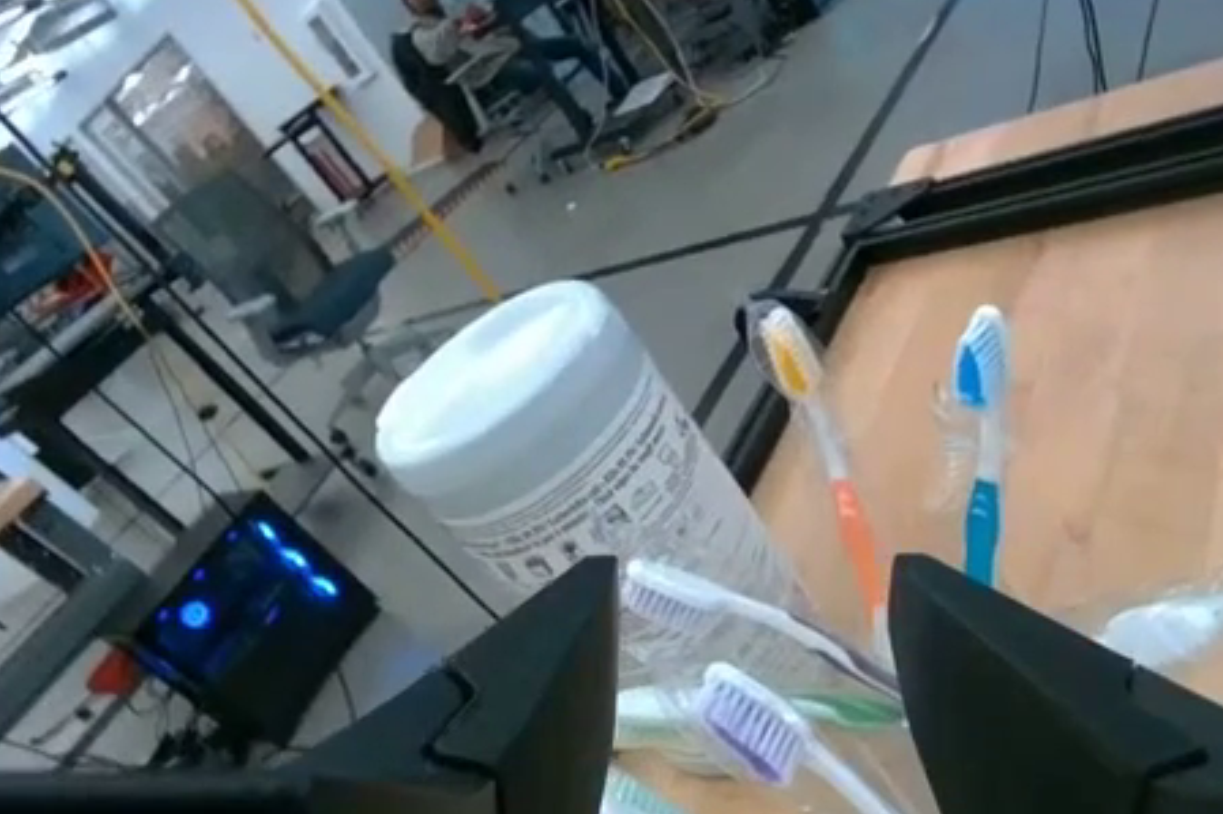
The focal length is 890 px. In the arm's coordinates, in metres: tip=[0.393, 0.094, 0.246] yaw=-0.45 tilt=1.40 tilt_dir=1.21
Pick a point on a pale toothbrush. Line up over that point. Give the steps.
Pale toothbrush: pixel (750, 720)
Where the gripper would land: below the picture
Error right in the picture ≈ -0.037 m
Error up in the picture ≈ 0.058 m
Picture right, in the arm's axes = (cos(yaw), sin(yaw)) = (cos(-0.45), sin(-0.45)) = (0.900, -0.435)
Picture up, in the arm's axes = (-sin(yaw), cos(yaw)) = (0.435, 0.900)
Move = error right × picture right + error up × picture up = -0.037 × (0.900, -0.435) + 0.058 × (0.435, 0.900) = (-0.008, 0.068) m
New position = tip + move = (0.393, 0.094) + (-0.008, 0.068) = (0.385, 0.162) m
Distance to move = √((-0.008)² + 0.068²) = 0.068 m
Lined up to begin with (within 0.02 m)? 0.068 ≥ 0.02, so no
